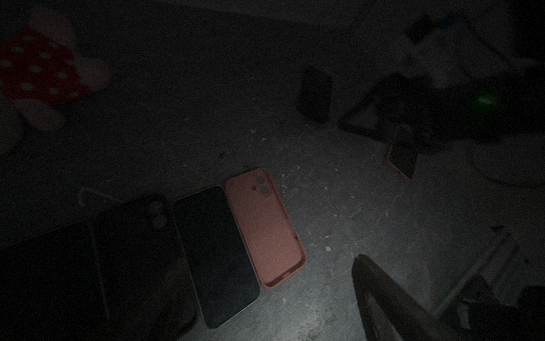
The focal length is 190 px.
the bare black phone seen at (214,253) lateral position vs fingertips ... left by 74 mm
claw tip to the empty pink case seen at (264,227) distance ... 190 mm
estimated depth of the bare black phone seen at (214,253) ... 244 mm
